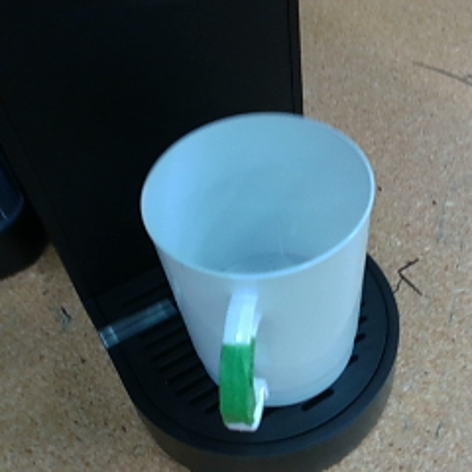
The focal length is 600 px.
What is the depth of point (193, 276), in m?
0.171
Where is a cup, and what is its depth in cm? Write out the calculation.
Position in the image: (258, 201)
Edges: (226, 119), (332, 381)
Size in the image = sqrt((332 - 226)^2 + (381 - 119)^2) = 283 px
Actual size ≈ 10.4 cm
Depth = focal length * actual size / size in the image = 600 * 10.4 / 283 = 22.0 cm
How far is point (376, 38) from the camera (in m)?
0.450
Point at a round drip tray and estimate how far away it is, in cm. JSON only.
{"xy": [305, 437], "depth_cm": 21.7}
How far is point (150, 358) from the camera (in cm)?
24.4
